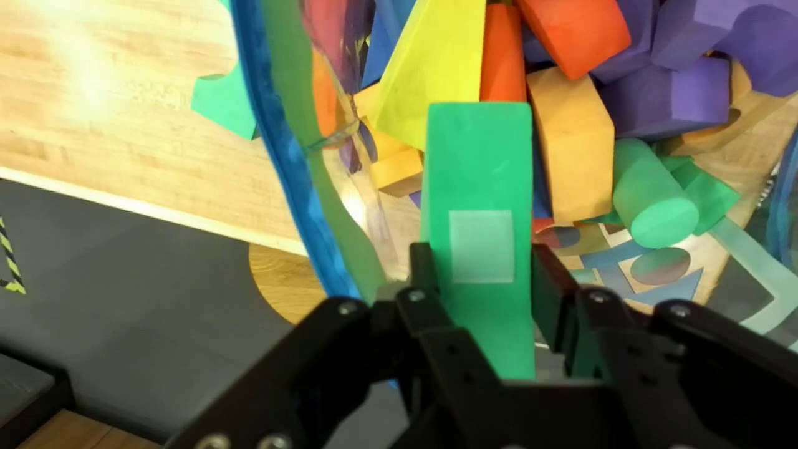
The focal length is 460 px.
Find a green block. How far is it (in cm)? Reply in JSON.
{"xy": [477, 156], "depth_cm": 15.7}
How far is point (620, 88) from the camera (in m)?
0.299
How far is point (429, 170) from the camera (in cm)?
15.9
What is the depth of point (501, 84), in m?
0.281
